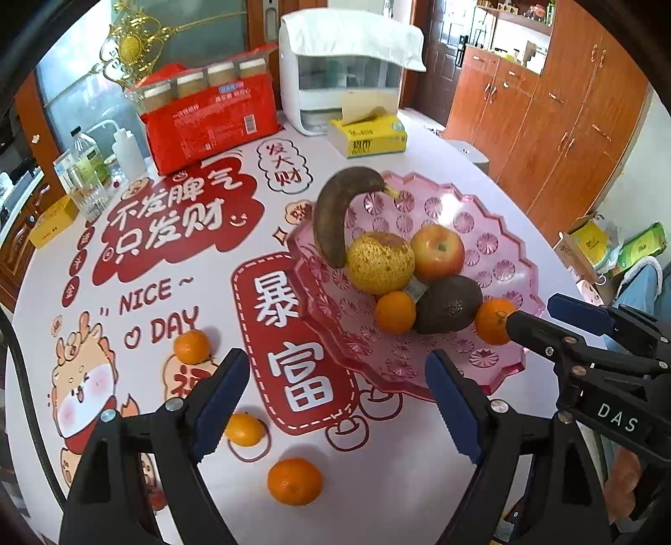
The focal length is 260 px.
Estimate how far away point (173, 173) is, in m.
0.433
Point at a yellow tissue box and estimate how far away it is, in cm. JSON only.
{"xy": [369, 136], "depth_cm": 41.9}
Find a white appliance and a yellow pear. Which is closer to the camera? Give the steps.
White appliance: at (348, 71), depth: about 39.5 cm
Yellow pear: at (380, 262), depth: about 23.7 cm
Compare the depths: 23.7 < 39.5
Closer to the camera: yellow pear
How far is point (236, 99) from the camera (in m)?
0.391
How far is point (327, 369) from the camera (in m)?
0.244
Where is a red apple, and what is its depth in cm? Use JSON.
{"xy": [438, 252], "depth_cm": 26.0}
